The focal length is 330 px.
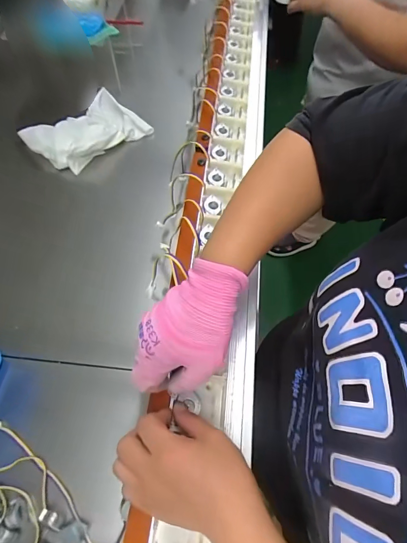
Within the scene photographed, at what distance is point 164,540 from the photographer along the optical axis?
10.97 inches

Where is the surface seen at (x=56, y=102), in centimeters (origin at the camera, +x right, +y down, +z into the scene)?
(-40.7, -47.0, 91.9)

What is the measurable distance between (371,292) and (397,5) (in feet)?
2.16

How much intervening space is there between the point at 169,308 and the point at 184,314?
17 millimetres

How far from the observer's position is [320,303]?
0.864 feet

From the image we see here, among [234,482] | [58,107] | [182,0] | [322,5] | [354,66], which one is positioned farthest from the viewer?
[182,0]

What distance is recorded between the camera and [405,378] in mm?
189

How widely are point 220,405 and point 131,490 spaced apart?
109 millimetres

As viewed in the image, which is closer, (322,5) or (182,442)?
(182,442)

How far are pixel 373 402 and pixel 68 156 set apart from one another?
26.04 inches

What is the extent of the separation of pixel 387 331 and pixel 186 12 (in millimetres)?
1344

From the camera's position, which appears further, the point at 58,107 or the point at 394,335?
the point at 58,107

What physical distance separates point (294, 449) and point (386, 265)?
0.16 metres

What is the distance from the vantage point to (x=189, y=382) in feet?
0.92

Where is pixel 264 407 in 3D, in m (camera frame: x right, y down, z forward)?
(0.062, 0.138, 0.336)

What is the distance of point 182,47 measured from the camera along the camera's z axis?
49.68 inches

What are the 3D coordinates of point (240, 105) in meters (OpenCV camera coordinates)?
(0.061, -0.275, 0.546)

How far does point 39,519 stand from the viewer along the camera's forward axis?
369 mm

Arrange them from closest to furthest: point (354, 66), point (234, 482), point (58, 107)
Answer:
1. point (234, 482)
2. point (354, 66)
3. point (58, 107)

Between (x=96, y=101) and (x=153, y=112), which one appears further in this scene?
(x=153, y=112)

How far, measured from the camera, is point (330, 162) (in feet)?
0.94

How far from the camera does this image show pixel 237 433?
0.31 m

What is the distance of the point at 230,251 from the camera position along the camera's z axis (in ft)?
1.00
